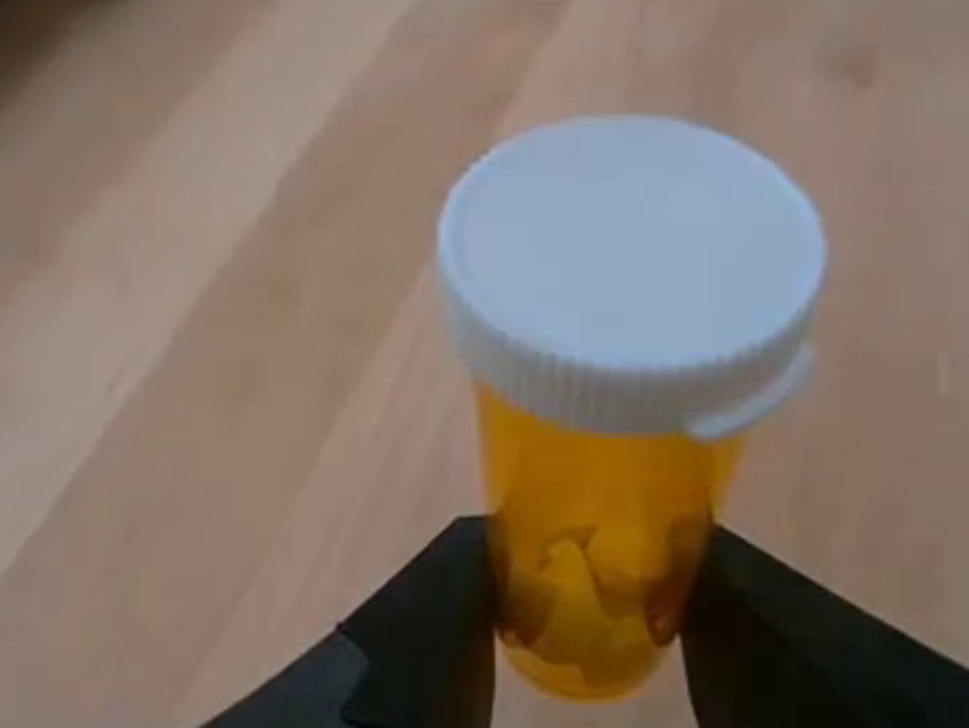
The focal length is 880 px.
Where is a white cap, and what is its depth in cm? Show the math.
Pixel: (629, 231)
Edges: (443, 269), (819, 282)
Size in pixels = sqrt((819 - 443)^2 + (282 - 269)^2) = 376 px
Actual size ≈ 2.4 cm
Distance = focal length * actual size / size in pixels = 880 * 2.4 / 376 = 5.6 cm
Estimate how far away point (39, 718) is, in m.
0.151
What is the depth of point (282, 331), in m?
0.200
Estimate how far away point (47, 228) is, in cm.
22.5
